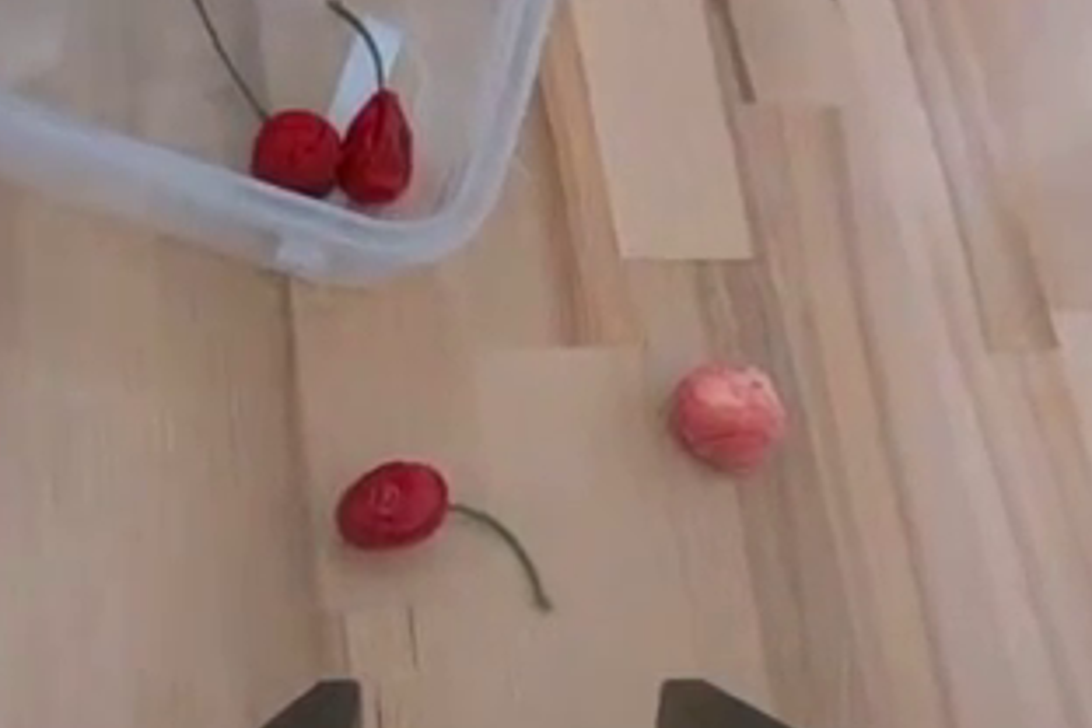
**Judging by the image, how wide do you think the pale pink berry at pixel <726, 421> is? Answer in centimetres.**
2.8 cm

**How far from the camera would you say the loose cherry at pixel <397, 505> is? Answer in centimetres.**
26.0 cm

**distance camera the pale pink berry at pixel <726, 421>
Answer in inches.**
11.5 in

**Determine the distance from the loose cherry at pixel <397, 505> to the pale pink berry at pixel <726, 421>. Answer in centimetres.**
9.2 cm

